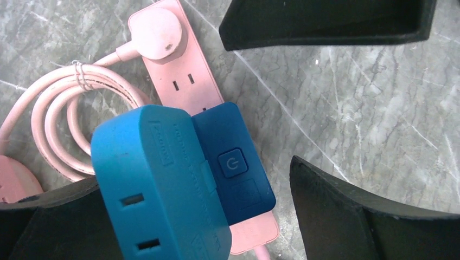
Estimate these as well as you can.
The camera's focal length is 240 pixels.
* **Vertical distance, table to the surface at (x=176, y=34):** 0.045 m
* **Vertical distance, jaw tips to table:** 0.056 m
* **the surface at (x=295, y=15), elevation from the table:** 0.113 m
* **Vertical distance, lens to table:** 0.205 m
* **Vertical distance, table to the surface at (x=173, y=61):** 0.029 m
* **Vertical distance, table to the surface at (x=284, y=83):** 0.000 m
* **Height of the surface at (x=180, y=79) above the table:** 0.029 m
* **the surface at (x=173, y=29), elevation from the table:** 0.045 m
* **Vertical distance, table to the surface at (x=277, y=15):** 0.111 m
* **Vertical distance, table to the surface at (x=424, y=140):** 0.000 m
